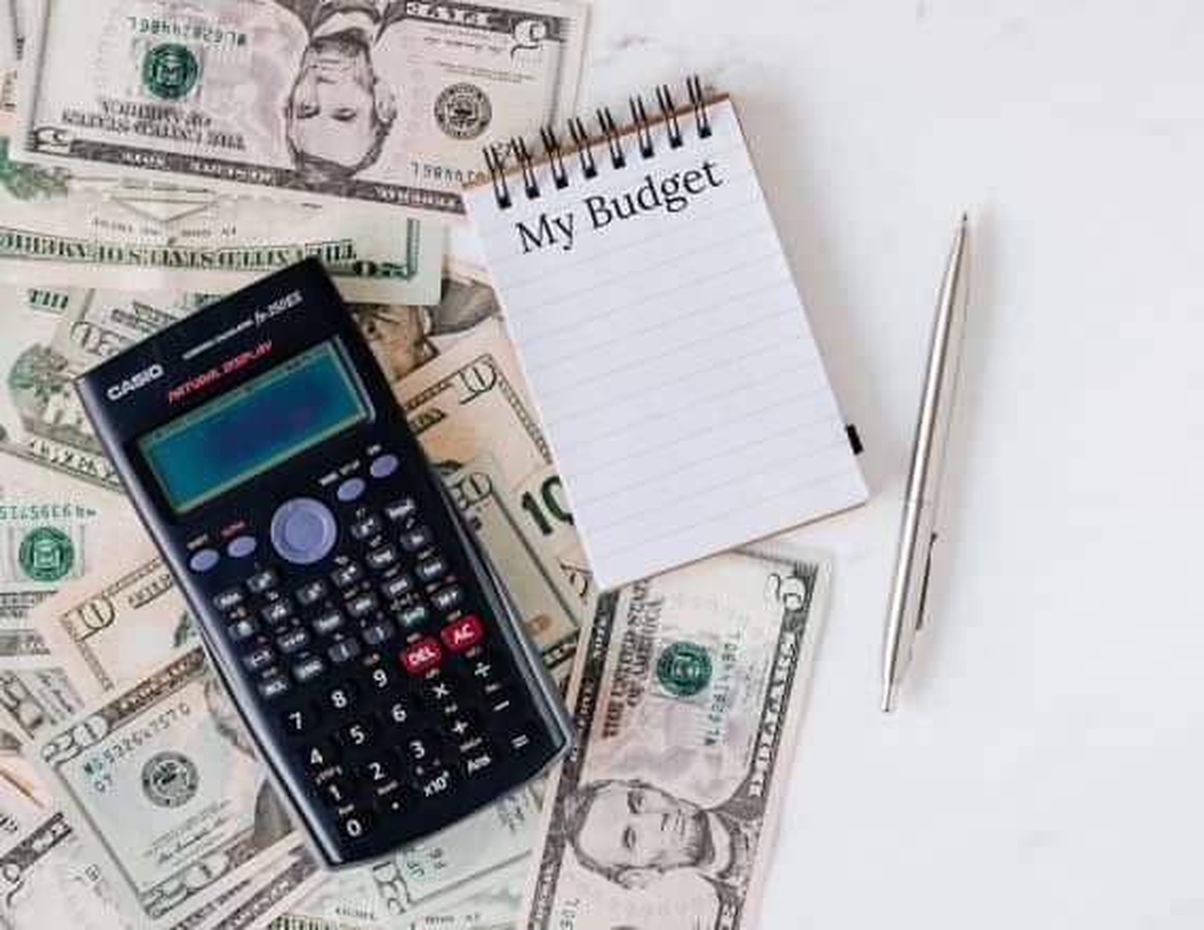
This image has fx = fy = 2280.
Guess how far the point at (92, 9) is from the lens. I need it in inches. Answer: 25.6
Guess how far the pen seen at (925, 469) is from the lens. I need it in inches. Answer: 25.5
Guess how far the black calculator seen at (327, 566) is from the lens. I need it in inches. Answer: 24.9
